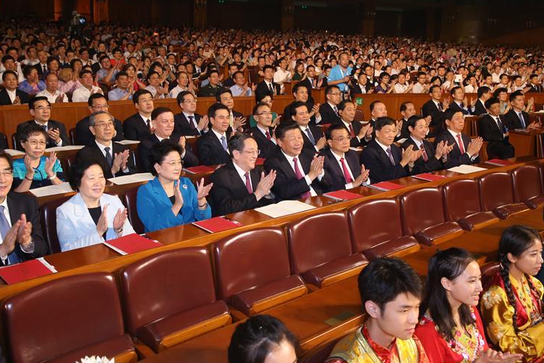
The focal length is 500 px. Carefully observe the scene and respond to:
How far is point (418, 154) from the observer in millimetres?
4423

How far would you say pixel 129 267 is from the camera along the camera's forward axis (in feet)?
6.68

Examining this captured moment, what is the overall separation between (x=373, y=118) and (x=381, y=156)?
219 cm

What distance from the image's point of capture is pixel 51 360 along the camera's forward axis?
1.72 meters

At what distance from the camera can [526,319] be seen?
7.53 feet

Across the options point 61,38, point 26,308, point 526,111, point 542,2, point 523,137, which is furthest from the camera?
point 542,2

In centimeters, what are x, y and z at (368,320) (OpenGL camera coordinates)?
(33, -47, -170)

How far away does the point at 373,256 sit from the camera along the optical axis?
2.81 metres

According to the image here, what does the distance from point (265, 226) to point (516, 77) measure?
981 centimetres

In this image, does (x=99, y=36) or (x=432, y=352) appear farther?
(x=99, y=36)

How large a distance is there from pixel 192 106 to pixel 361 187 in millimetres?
2475

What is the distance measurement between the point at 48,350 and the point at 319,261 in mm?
1424

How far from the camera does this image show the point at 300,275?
101 inches

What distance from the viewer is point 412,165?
189 inches

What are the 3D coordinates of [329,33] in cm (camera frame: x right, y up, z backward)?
(233, 596, -1988)

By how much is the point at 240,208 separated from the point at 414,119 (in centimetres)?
237

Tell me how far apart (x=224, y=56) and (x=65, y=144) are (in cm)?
628

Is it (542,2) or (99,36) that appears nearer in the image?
(99,36)

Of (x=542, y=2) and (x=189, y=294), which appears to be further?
(x=542, y=2)

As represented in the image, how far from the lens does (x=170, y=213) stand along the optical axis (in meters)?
2.99

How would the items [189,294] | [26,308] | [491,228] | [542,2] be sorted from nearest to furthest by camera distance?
[26,308] < [189,294] < [491,228] < [542,2]

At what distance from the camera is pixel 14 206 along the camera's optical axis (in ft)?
8.14

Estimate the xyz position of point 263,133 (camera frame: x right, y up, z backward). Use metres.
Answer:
(-0.09, 0.50, -5.18)
